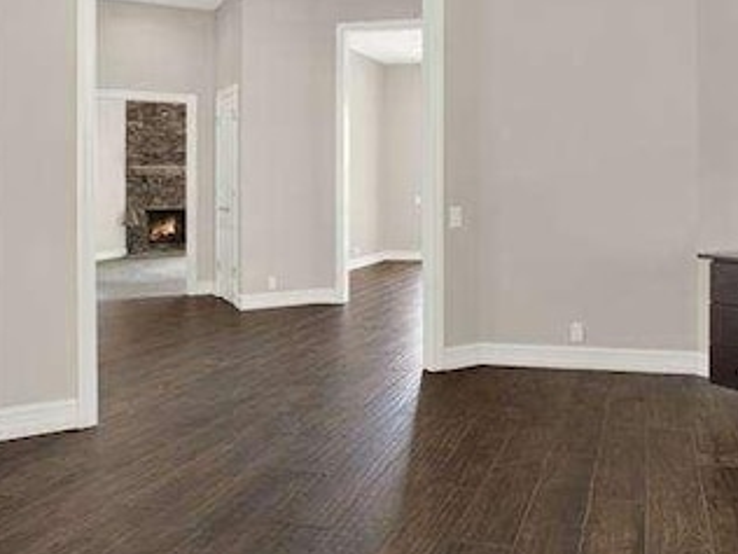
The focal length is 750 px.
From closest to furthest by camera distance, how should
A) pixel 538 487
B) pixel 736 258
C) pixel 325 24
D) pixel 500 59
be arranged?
pixel 538 487 → pixel 736 258 → pixel 500 59 → pixel 325 24

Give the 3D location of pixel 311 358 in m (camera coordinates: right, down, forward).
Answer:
(-0.34, 0.53, 5.28)

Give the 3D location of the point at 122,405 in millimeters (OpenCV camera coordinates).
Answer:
(-1249, 649, 4387)

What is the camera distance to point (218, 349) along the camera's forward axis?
18.8 ft

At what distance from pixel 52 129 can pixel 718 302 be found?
3365mm

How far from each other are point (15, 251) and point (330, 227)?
4194mm

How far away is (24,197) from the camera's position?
3.86m

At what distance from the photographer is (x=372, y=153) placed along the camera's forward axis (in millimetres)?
11511

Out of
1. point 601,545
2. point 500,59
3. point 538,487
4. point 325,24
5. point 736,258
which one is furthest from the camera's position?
point 325,24

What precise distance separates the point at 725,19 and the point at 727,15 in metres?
0.03

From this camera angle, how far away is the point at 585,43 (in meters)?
4.45

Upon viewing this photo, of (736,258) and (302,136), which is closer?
(736,258)

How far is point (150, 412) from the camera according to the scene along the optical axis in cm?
422

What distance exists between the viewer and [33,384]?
396 centimetres

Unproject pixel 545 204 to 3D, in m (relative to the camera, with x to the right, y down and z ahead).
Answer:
(1.14, -0.46, 4.69)

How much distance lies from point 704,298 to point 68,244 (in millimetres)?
3469

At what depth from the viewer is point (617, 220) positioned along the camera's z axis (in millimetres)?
4513

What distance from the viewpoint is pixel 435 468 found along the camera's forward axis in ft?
10.4

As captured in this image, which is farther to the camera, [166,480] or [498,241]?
[498,241]

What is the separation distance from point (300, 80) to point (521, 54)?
3491mm

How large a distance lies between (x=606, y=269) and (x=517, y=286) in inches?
23.2

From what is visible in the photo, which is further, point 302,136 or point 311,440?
point 302,136

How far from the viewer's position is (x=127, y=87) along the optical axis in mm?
8316
